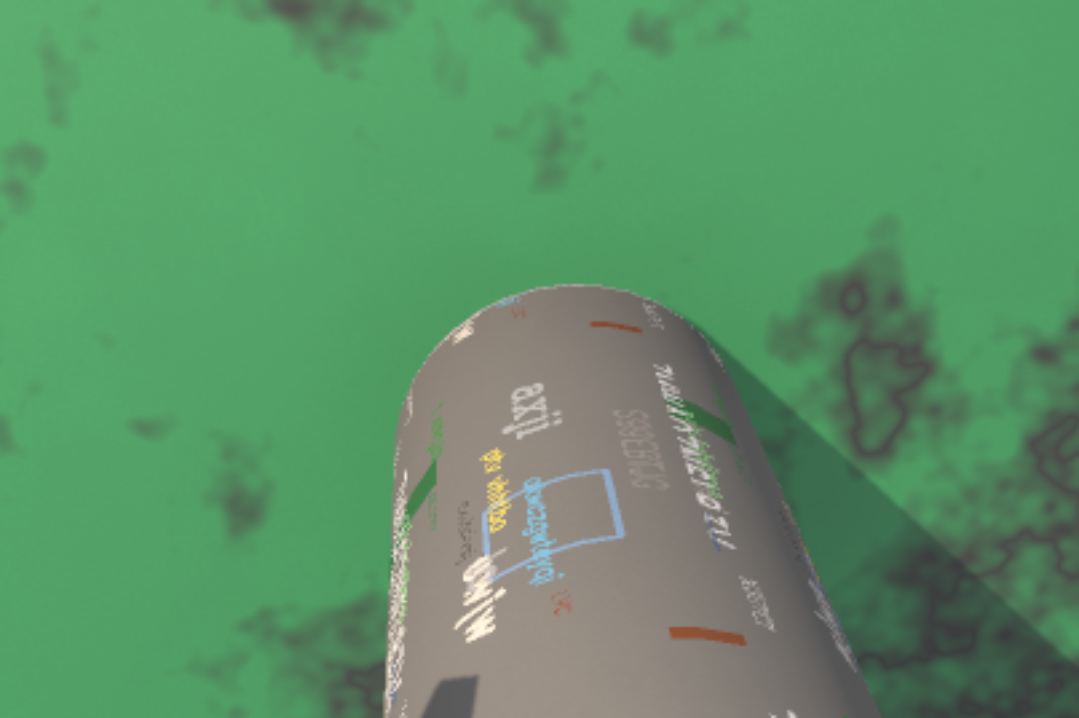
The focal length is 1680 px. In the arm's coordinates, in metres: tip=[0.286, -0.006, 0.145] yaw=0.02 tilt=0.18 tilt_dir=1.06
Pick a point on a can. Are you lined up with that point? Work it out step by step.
Can: at (603, 561)
Going straight down, the gripper lands at: (577, 127)
Error right in the picture ≈ -0.005 m
Error up in the picture ≈ -0.023 m
Picture right, in the arm's axes = (cos(yaw), sin(yaw)) = (cos(0.02), sin(0.02)) = (1.000, 0.020)
Picture up, in the arm's axes = (-sin(yaw), cos(yaw)) = (-0.020, 1.000)
Move = error right * picture right + error up * picture up = -0.005 * (1.000, 0.020) + (-0.023) * (-0.020, 1.000) = (-0.005, -0.023) m
New position = tip + move = (0.286, -0.006) + (-0.005, -0.023) = (0.281, -0.029) m
Length of the move = sqrt((-0.005)^2 + (-0.023)^2) = 0.024 m
Lined up (within 0.02 m)? 0.024 >= 0.02, so no
